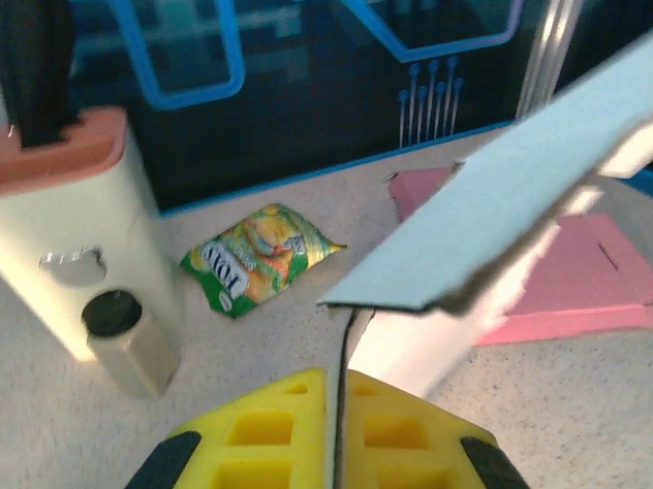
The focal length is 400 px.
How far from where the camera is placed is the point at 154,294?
0.385 metres

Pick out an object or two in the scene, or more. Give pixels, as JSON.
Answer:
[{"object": "paper box", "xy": [490, 204]}]

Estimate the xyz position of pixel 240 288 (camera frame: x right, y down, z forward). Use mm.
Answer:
(-95, 48, 444)

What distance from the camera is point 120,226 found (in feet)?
1.075

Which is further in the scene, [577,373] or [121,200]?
[577,373]

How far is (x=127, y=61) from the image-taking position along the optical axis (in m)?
0.492

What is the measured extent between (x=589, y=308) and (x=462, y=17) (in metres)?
0.485

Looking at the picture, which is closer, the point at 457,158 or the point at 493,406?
the point at 493,406

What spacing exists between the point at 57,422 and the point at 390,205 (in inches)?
17.91

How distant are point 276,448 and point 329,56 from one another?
60.8 centimetres

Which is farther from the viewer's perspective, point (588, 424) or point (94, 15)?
point (94, 15)

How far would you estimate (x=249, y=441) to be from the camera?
7.2cm

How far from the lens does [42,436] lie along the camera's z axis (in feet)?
1.141

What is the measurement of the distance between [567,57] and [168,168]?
2.264 ft

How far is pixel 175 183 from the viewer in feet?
1.983

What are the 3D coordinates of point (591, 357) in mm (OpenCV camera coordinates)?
(250, 107, 377)

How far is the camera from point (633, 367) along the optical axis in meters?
0.367

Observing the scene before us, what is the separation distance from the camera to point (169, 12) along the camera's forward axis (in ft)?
1.577
